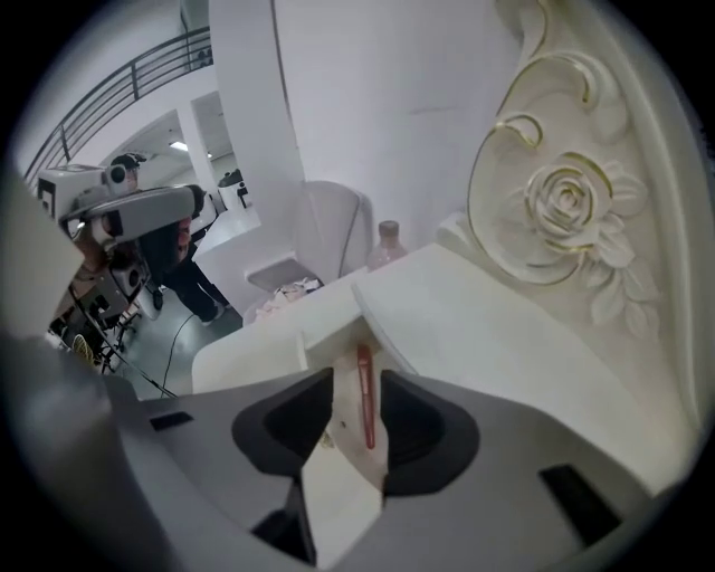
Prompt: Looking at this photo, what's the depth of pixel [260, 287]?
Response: About 31.1 in

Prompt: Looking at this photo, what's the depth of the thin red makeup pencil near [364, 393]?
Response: About 5.8 in

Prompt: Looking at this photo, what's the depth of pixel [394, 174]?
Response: About 9.8 in

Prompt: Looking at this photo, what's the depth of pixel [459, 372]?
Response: About 3.7 in

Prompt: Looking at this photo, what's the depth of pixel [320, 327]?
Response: About 9.5 in

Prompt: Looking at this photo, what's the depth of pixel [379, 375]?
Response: About 6.6 in

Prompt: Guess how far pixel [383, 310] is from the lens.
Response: About 5.5 in

